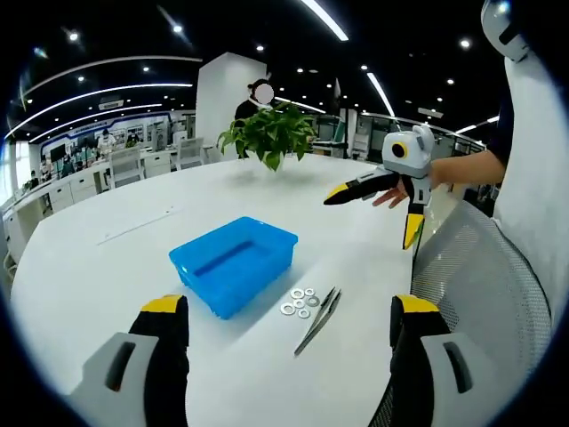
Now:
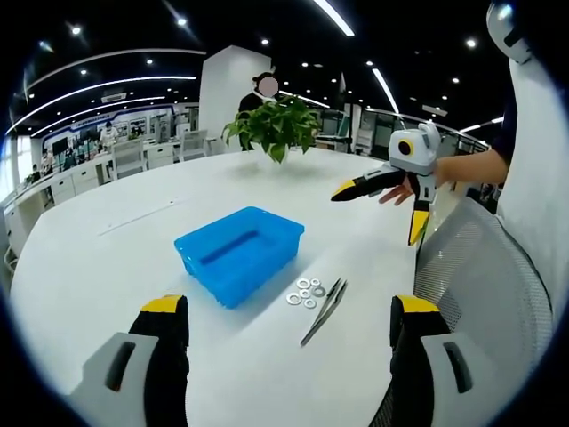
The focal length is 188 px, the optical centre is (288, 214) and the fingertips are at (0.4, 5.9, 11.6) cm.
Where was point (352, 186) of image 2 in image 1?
[345, 189]
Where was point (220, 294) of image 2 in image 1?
[215, 305]
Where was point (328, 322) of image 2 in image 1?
[323, 331]
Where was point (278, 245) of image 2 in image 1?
[272, 255]
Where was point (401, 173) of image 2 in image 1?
[395, 175]
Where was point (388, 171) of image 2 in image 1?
[381, 174]
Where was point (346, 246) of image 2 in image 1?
[340, 254]
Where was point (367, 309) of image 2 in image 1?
[362, 316]
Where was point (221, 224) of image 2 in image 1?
[216, 235]
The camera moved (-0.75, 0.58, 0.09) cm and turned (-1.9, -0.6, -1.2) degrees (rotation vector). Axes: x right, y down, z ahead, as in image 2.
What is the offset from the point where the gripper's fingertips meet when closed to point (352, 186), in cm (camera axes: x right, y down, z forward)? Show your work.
Same point in image 1: (345, 189)
Lens distortion: small
With the camera's turn undone = (345, 189) rotated by (1.9, 0.6, 1.2) degrees = (348, 184)
Disparity in x = 348 − 352 = -4 px, too small to triangulate
Estimated depth ≈ 29.4 cm
Right of the camera ≈ 10.5 cm
Down from the camera ≈ -4.6 cm
From the fingertips = (right, down, depth) − fingertips = (10.5, -4.6, 29.4) − (0.4, 5.9, 11.6) = (10.1, -10.5, 17.8) cm
Is that point where the fingertips would close? no
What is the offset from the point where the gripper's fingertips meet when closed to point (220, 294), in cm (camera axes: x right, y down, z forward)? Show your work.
Same point in image 1: (215, 305)
Lens distortion: too large to triangulate
Estimated depth ≈ 18.3 cm
Right of the camera ≈ -7.4 cm
Down from the camera ≈ 8.8 cm
From the fingertips = (right, down, depth) − fingertips = (-7.4, 8.8, 18.3) − (0.4, 5.9, 11.6) = (-7.8, 2.9, 6.7) cm
Is that point where the fingertips would close? no
